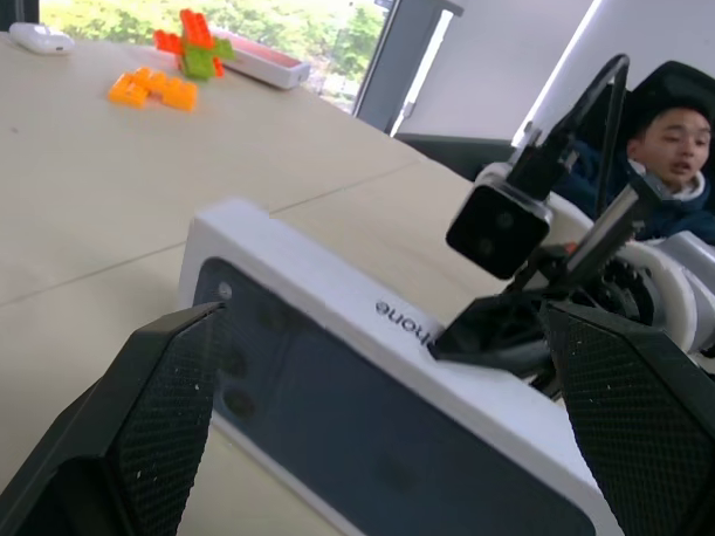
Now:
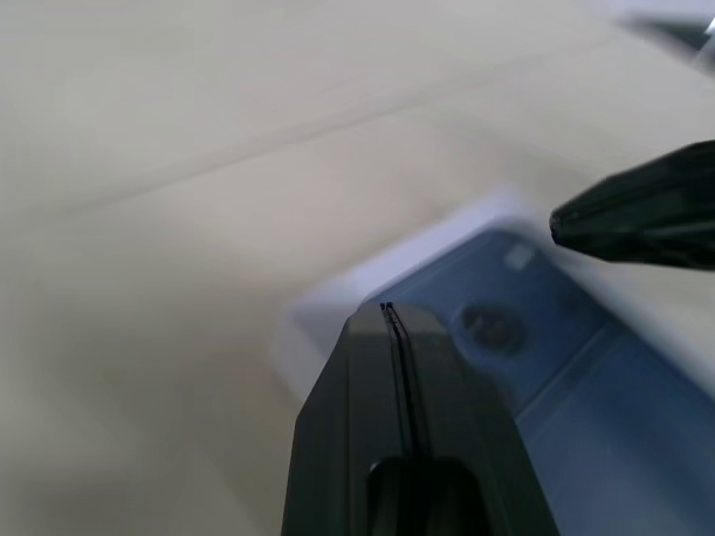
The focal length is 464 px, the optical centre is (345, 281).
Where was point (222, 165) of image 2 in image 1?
[172, 250]
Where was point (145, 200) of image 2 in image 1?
[135, 269]
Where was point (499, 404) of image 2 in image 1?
on the gripper
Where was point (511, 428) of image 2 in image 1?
on the gripper
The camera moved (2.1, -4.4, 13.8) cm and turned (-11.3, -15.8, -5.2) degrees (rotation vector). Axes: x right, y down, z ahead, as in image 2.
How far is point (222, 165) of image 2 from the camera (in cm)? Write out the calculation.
In image 1: (172, 250)
Lens distortion: small
Corrected for the turn = (172, 250) rotated by (11.3, 15.8, 5.2) degrees = (311, 150)
Parallax in x = 311 - 222 = 89 px
Pixels from centre = 311 - 345 = -34 px
Depth = (focal length * move right - pixels from centre * move ahead) / parallax = (464 * 2.1 - (-34) * 13.8) / 89 = (974.4 - (-469.2)) / 89 = 1443.6 / 89 = 16.2 cm
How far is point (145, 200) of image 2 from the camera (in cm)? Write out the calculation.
In image 1: (135, 269)
Lens distortion: small
Corrected for the turn = (135, 269) rotated by (11.3, 15.8, 5.2) degrees = (278, 167)
Parallax in x = 278 - 145 = 133 px
Pixels from centre = 278 - 345 = -67 px
Depth = (focal length * move right - pixels from centre * move ahead) / parallax = (464 * 2.1 - (-67) * 13.8) / 133 = (974.4 - (-924.6)) / 133 = 1899 / 133 = 14.3 cm
